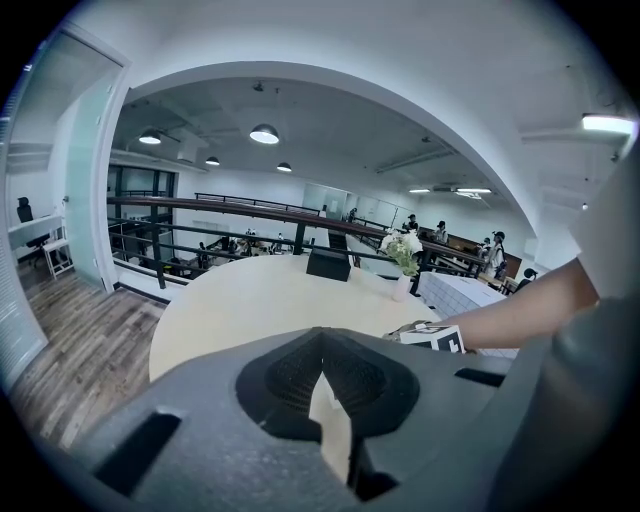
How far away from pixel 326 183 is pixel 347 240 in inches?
80.33

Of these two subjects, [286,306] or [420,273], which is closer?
[286,306]

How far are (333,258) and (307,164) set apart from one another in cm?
466.7

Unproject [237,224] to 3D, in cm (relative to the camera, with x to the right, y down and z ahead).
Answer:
(-287.4, -101.9, 484.7)

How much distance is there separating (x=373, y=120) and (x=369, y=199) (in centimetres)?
272.5

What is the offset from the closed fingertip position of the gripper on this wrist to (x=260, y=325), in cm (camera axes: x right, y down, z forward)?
(-15.7, 12.7, 23.4)

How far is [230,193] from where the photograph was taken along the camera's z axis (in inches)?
181.34

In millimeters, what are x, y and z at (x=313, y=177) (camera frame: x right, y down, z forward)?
(-211, -2491, 4626)

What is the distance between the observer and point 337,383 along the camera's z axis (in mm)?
85

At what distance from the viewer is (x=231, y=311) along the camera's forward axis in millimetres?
357

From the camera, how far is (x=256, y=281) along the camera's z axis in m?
0.53

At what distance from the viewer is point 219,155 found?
393.1cm

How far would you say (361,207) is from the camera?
195.72 inches

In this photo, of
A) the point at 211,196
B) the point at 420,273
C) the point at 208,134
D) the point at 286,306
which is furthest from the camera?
the point at 211,196

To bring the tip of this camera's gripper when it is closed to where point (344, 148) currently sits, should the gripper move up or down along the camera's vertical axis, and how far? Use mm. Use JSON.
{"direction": "up", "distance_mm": 3167}

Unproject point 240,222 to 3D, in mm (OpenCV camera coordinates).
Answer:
(-2751, -1081, 4834)

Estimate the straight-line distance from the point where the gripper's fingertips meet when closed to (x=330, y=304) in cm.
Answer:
40.5

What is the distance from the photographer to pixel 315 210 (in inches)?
194.97

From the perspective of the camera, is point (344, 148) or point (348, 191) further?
point (348, 191)

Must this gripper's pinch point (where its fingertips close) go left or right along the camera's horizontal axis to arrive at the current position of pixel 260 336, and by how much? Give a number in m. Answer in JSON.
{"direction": "left", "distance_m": 0.146}

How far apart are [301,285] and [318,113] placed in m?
3.64

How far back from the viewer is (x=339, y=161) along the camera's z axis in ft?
14.47

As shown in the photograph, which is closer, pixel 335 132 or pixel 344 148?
pixel 335 132

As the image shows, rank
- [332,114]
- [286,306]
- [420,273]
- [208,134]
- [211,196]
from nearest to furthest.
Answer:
[286,306] → [420,273] → [332,114] → [208,134] → [211,196]

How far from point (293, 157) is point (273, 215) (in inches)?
170.57

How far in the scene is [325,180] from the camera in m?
4.70

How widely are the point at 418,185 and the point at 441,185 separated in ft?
2.97
